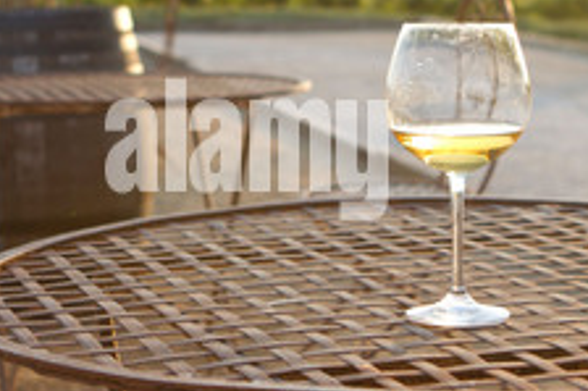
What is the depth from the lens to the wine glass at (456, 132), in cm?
150.4
